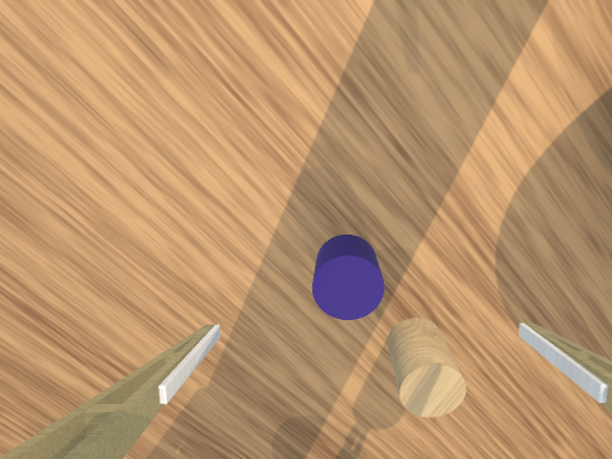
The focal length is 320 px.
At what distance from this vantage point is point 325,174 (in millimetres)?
173

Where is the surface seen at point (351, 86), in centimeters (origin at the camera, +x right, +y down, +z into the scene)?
(2.4, -7.2, 15.8)

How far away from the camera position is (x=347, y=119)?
16.3cm

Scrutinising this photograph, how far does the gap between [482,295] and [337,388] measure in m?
0.116

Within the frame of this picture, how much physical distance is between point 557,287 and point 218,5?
0.243 meters

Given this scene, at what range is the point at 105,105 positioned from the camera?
0.174m

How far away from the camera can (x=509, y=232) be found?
0.172 meters

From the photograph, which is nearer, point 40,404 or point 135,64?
point 135,64

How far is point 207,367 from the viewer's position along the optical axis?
0.221 meters

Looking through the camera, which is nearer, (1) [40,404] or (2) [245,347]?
(2) [245,347]

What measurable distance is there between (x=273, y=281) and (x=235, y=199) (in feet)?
0.178

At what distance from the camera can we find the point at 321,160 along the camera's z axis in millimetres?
171

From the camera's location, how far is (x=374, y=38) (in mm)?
150

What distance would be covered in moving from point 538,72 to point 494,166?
4.9cm

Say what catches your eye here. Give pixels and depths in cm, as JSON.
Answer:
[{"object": "cylinder", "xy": [347, 278], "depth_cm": 15.6}]

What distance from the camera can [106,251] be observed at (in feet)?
0.659

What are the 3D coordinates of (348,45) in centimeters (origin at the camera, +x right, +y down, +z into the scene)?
(2.2, -9.0, 15.3)
